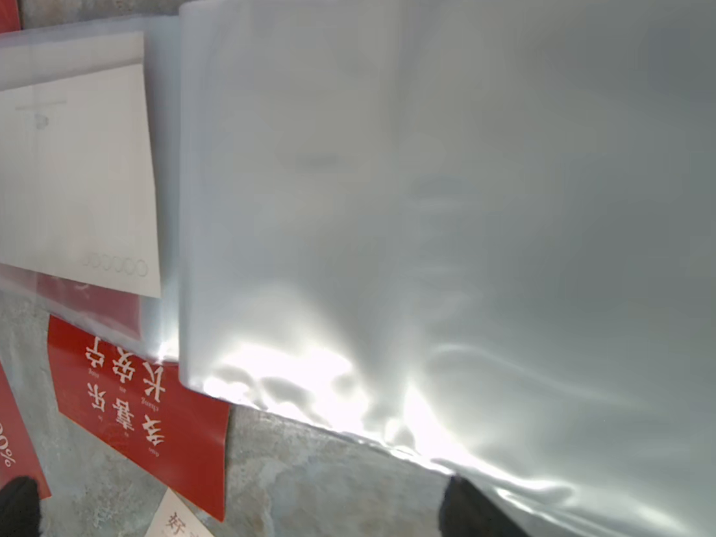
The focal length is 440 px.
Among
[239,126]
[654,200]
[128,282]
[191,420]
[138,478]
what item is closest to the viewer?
[654,200]

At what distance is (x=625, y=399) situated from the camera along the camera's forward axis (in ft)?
0.466

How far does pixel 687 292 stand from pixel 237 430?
175 millimetres

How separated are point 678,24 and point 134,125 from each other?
17.3 cm

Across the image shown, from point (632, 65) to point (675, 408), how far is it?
0.083 meters

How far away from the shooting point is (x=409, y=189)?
14.2 cm

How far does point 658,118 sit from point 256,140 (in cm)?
11.0

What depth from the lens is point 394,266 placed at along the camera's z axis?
5.87 inches

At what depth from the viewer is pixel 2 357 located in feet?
0.928

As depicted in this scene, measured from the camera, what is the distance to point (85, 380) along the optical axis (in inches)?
9.55

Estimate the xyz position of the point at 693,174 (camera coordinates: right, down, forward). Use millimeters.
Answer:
(76, -21, 126)

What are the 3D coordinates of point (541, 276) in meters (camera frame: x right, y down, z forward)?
(0.049, 0.002, 0.140)

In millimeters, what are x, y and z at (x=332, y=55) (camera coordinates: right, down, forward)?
(-9, -63, 138)

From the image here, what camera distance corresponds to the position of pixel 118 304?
19.4 centimetres

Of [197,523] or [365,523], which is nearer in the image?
[365,523]

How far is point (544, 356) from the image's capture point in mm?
145

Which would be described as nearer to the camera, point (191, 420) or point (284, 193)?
point (284, 193)

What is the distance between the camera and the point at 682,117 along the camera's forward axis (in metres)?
0.124

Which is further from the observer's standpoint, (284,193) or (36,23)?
(36,23)

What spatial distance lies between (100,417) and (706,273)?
0.282 m

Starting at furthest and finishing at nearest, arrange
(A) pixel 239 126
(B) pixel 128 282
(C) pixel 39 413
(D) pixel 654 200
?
(C) pixel 39 413, (B) pixel 128 282, (A) pixel 239 126, (D) pixel 654 200

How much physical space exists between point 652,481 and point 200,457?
0.183 m

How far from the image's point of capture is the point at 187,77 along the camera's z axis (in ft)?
0.513
